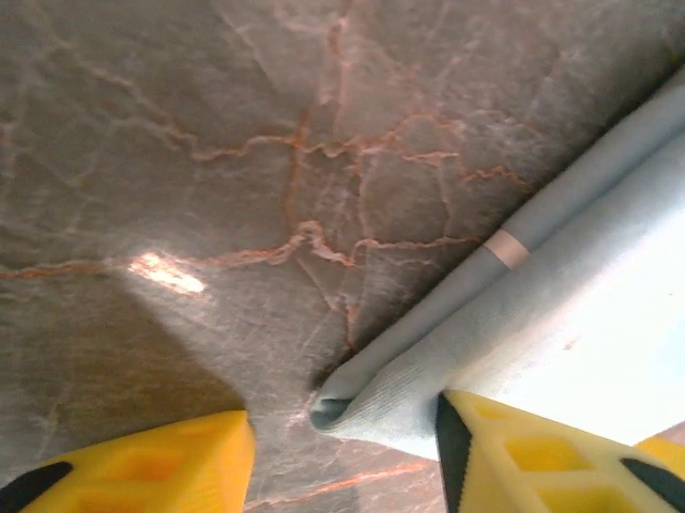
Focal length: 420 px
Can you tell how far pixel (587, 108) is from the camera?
7.2 cm
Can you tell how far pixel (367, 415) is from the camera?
8.6 cm
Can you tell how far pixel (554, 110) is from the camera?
6.9 cm
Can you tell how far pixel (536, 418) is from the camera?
7.4 cm
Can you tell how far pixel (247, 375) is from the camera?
7.9 cm
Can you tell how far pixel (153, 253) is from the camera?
5.5 cm
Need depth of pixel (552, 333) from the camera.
9.0 cm
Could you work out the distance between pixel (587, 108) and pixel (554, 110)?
0.8 cm
